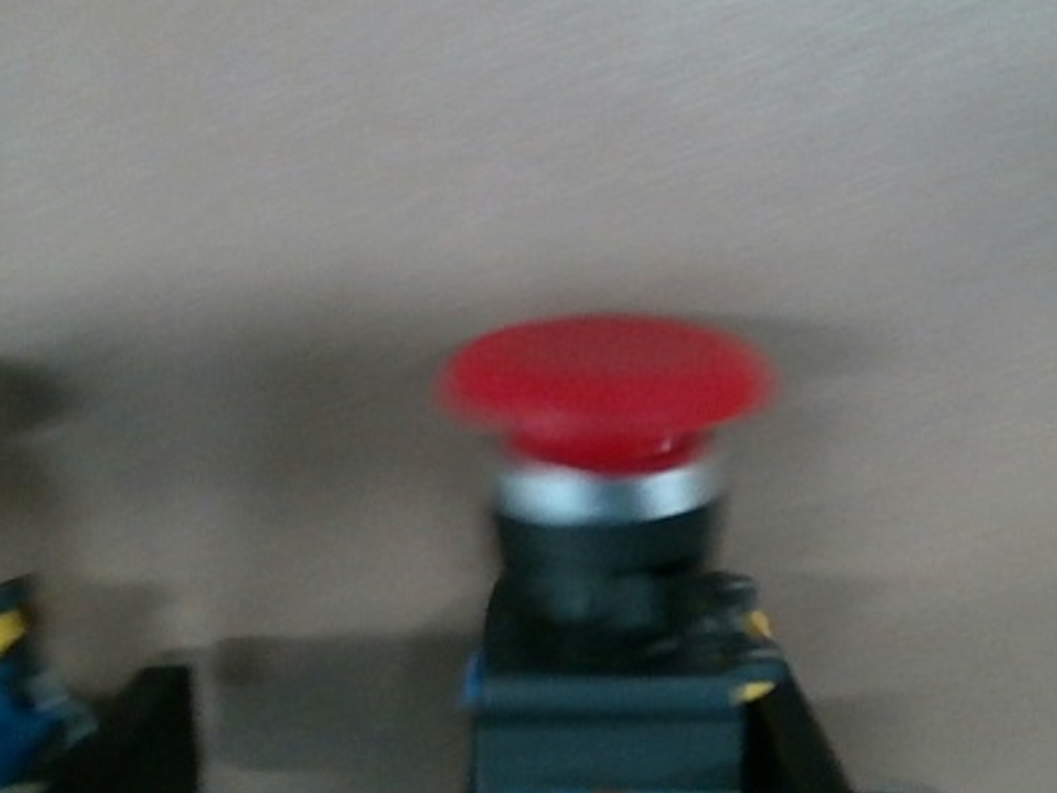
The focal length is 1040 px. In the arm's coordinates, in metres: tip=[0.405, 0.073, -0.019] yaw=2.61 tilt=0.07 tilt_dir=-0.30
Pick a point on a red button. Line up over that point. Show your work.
Red button: pixel (609, 476)
Spot straight below the gripper: (463, 693)
Gap right in the image: about 0.022 m
Gap up in the image: about 0.047 m
Image right, in the arm's axes = (cos(yaw), sin(yaw)) = (cos(2.61), sin(2.61)) = (-0.862, 0.507)
Image up, in the arm's axes = (-sin(yaw), cos(yaw)) = (-0.507, -0.862)
Move = gap right * image right + gap up * image up = 0.022 * (-0.862, 0.507) + 0.047 * (-0.507, -0.862) = (-0.043, -0.029) m
New position = tip + move = (0.405, 0.073) + (-0.043, -0.029) = (0.362, 0.044) m
Distance to move = sqrt((-0.043)^2 + (-0.029)^2) = 0.052 m
Lined up already (within 0.02 m)? 0.052 >= 0.02, so no
